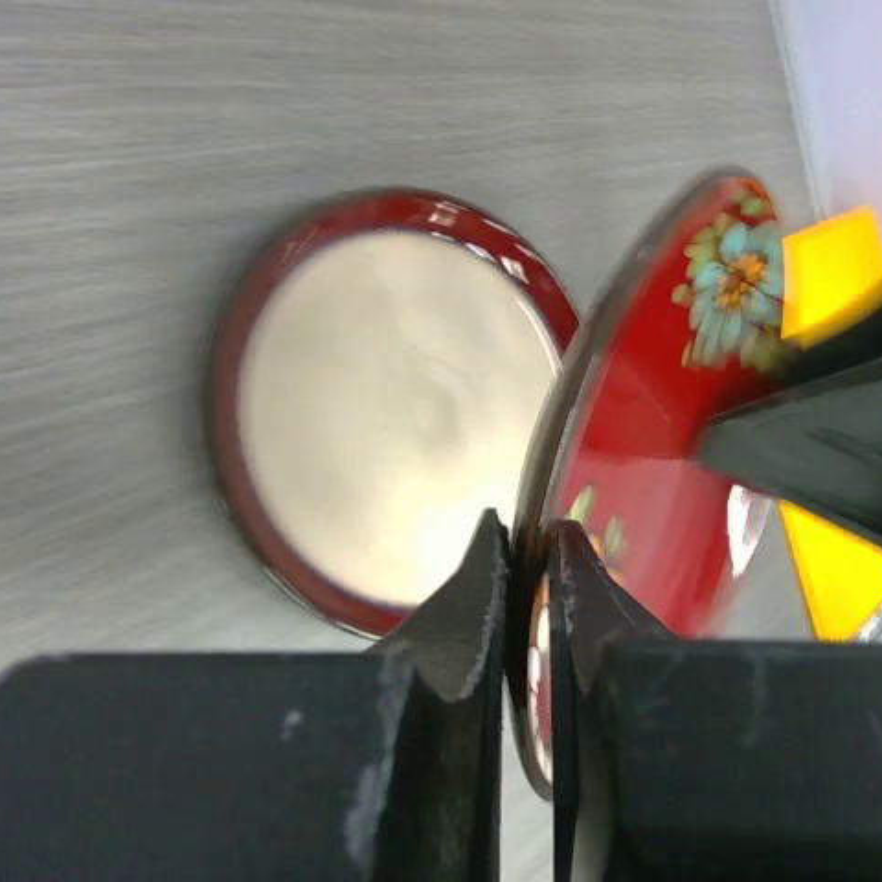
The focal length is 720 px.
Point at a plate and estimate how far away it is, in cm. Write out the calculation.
Position in the image: (392, 339)
Endpoints: (301, 602), (442, 194)
Size in the image = √((442 − 301)² + (602 − 194)²) = 432 px
Real size ≈ 18.8 cm
Distance from the camera = focal length × real size / size in the image = 720 × 18.8 / 432 = 31.3 cm
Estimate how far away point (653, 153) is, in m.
0.459
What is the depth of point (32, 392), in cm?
24.2
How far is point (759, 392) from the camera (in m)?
0.225
